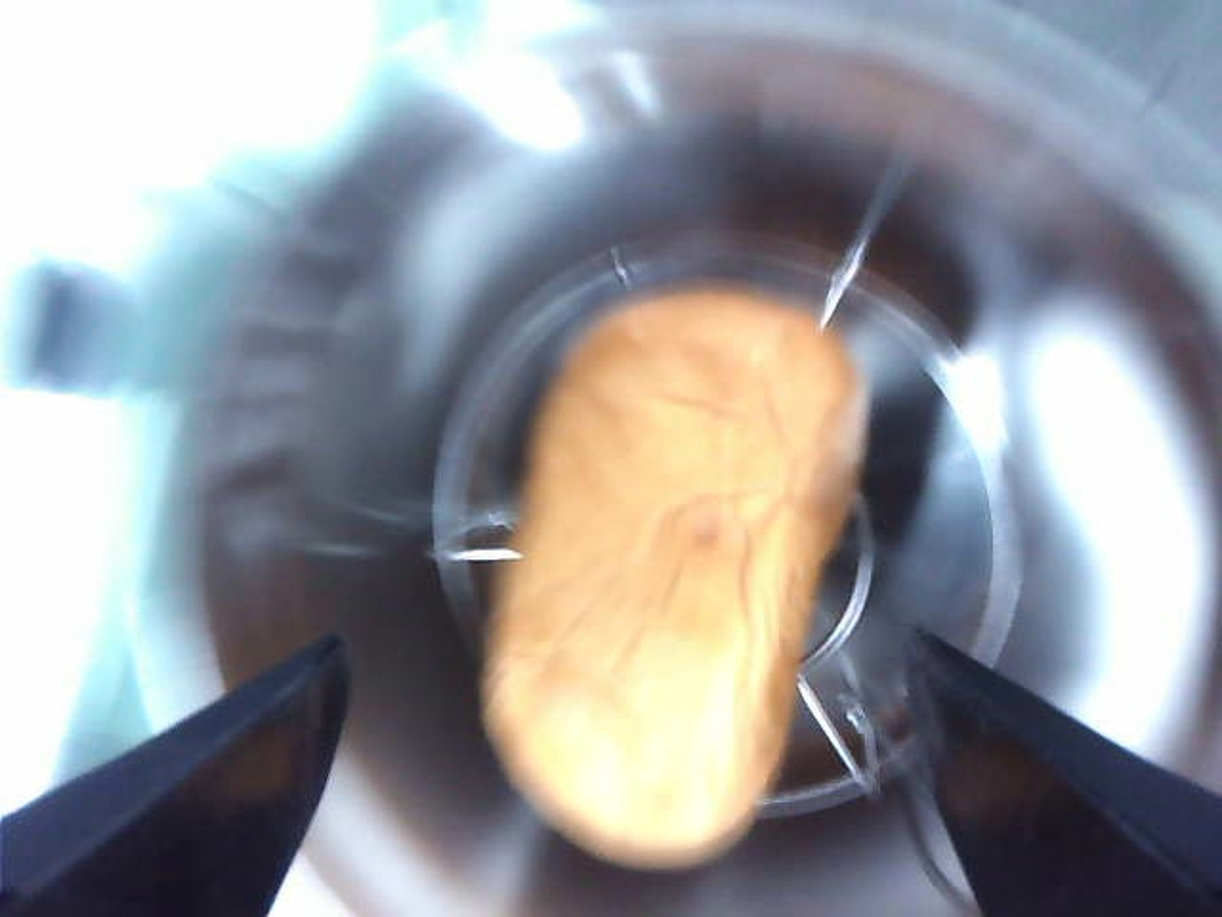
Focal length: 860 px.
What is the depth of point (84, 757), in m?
0.183
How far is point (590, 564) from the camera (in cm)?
14.5
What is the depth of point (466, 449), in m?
0.208
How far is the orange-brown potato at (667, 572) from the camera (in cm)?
14.8
